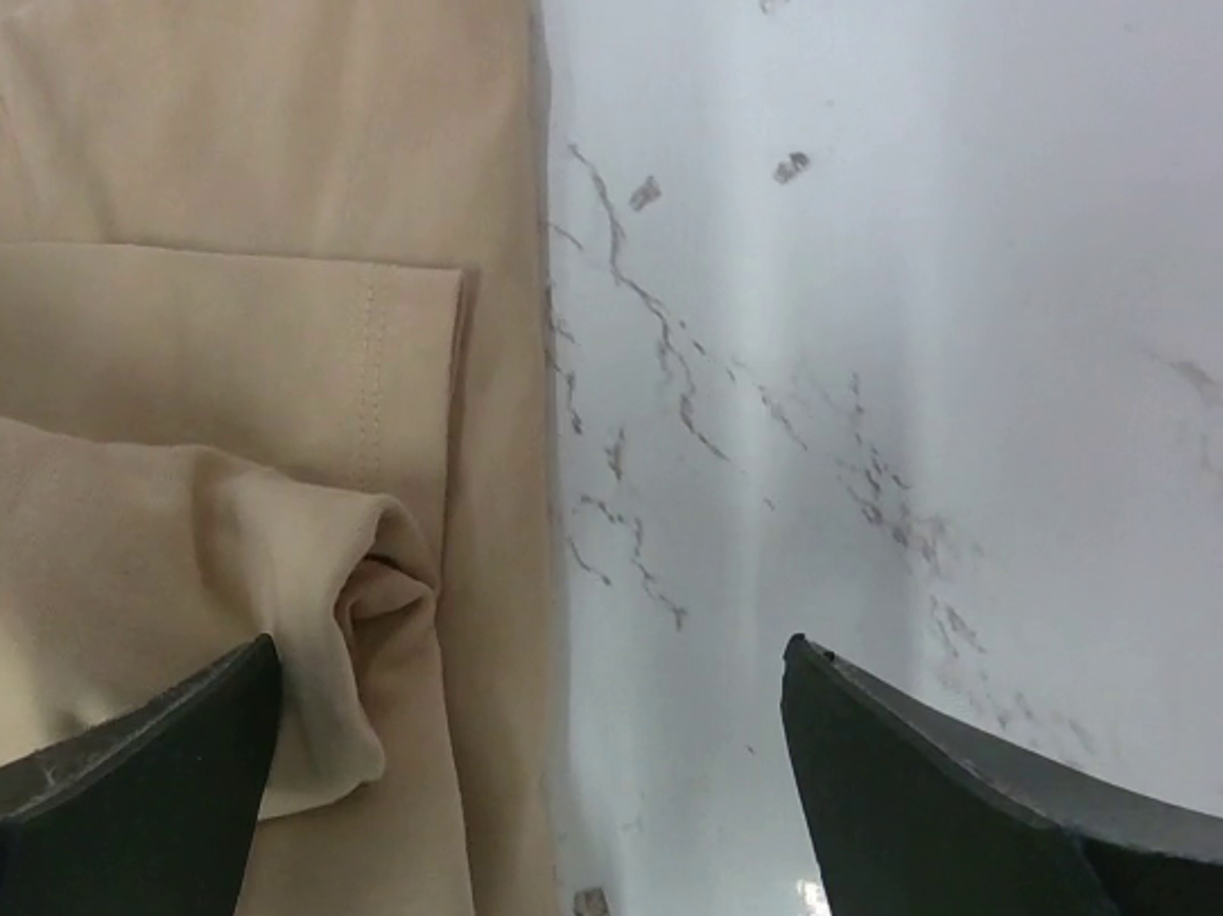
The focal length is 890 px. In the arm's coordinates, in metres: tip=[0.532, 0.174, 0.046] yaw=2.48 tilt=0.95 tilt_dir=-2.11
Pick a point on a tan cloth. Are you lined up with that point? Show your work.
Tan cloth: at (191, 261)
Going straight down, the gripper lands at: (550, 660)
Offset right in the image ~ -0.073 m
Offset up in the image ~ 0.081 m
Image right, in the arm's axes = (cos(yaw), sin(yaw)) = (cos(2.48), sin(2.48)) = (-0.789, 0.614)
Image up, in the arm's axes = (-sin(yaw), cos(yaw)) = (-0.614, -0.789)
Move = offset right * image right + offset up * image up = -0.073 * (-0.789, 0.614) + 0.081 * (-0.614, -0.789) = (0.008, -0.109) m
Target = tip + move = (0.532, 0.174) + (0.008, -0.109) = (0.540, 0.065) m
Distance to move = sqrt(0.008**2 + (-0.109)**2) = 0.109 m
Lined up (within 0.02 m)? 0.109 >= 0.02, so no
